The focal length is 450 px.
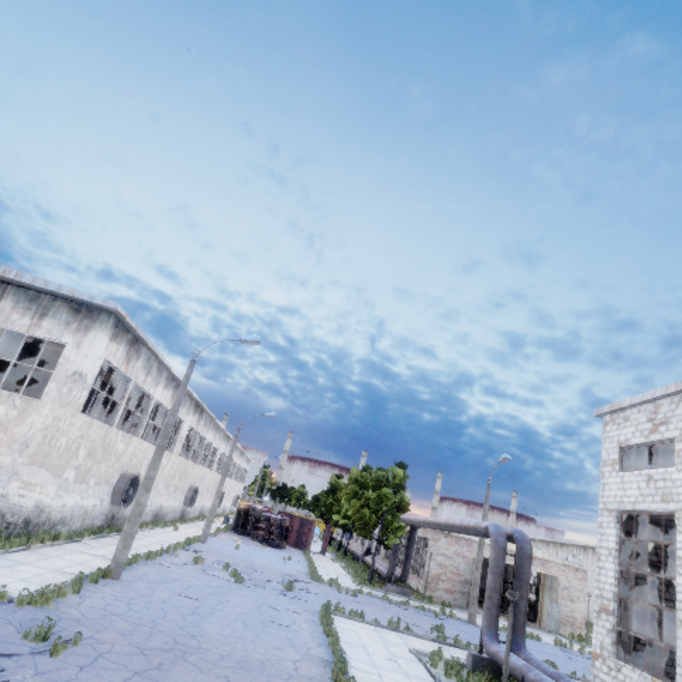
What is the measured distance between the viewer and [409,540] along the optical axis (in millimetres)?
33082

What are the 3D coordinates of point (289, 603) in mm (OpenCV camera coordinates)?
(-2315, 11657, 19418)

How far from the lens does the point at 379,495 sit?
1350 inches

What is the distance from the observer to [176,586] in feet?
55.9

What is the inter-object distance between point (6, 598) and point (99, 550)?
980 centimetres

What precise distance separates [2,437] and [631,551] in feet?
83.3

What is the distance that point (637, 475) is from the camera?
1730 centimetres

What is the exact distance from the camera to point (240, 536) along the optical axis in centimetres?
4361

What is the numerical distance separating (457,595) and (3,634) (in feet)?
106

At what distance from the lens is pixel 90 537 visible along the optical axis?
21.6 m

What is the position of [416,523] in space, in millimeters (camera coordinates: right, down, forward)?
(4785, 11883, 28820)

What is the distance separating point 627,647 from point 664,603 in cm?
251

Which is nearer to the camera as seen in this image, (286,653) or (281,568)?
(286,653)

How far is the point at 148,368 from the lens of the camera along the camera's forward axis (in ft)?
83.3

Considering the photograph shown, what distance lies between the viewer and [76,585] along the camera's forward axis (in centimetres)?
1302

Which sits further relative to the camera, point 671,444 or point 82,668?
point 671,444

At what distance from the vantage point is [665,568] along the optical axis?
59.2 feet

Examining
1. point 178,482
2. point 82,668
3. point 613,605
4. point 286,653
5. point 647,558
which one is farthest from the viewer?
point 178,482

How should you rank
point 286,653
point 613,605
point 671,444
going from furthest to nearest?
point 671,444 → point 613,605 → point 286,653

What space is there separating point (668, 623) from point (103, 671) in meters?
19.9

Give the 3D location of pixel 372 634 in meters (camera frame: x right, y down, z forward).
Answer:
(1.24, 11.95, 17.86)

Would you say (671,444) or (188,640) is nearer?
(188,640)

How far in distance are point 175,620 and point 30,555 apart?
22.8ft
